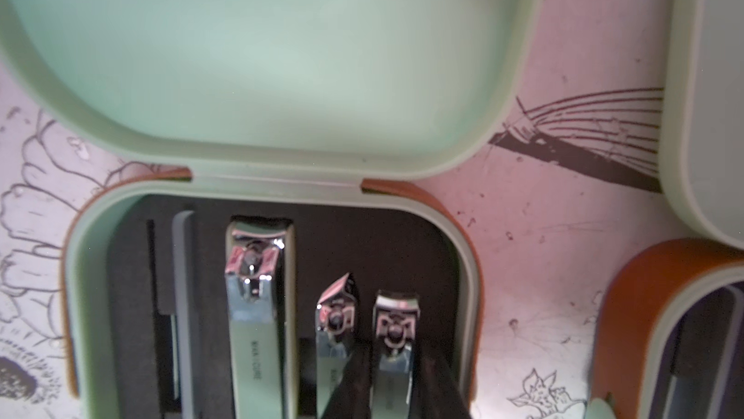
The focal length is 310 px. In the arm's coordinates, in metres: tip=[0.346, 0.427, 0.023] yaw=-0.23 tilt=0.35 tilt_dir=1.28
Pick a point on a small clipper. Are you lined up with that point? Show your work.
Small clipper: at (392, 323)
Going straight down, the gripper lands at: (396, 358)
Offset right in the image ≈ -0.001 m
Offset up in the image ≈ 0.015 m
Image right, in the arm's axes = (cos(yaw), sin(yaw)) = (cos(-0.23), sin(-0.23)) = (0.974, -0.228)
Image up, in the arm's axes = (-sin(yaw), cos(yaw)) = (0.228, 0.974)
Move = offset right · image right + offset up · image up = -0.001 · (0.974, -0.228) + 0.015 · (0.228, 0.974) = (0.002, 0.015) m
Target = tip + move = (0.346, 0.427) + (0.002, 0.015) = (0.348, 0.442) m
Length of the move = √(0.002² + 0.015²) = 0.015 m
Lined up (within 0.02 m)? 0.015 < 0.02, so yes
